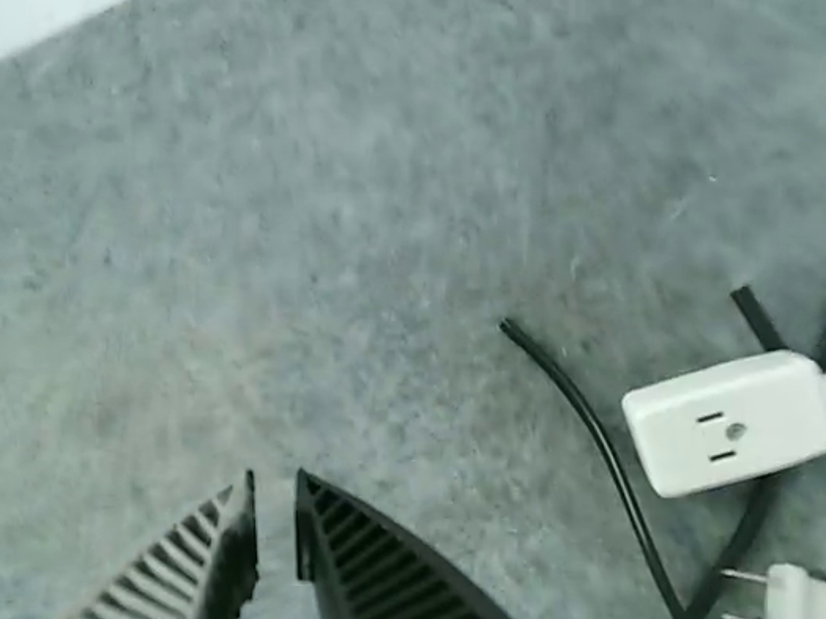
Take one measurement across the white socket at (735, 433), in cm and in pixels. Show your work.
Actual size ≈ 3.2 cm
Opposite edges: (717, 366), (748, 477)
Apparent size = √((748 − 717)² + (477 − 366)²) = 115 px
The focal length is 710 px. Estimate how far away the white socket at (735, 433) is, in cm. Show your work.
Distance from the camera = focal length × actual size / apparent size = 710 × 3.2 / 115 = 19.8 cm
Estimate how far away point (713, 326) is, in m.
0.23
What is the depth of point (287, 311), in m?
0.27
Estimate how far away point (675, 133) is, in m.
0.24
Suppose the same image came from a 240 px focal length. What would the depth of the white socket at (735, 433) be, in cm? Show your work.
Distance from the camera = focal length × actual size / apparent size = 240 × 3.2 / 115 = 6.7 cm
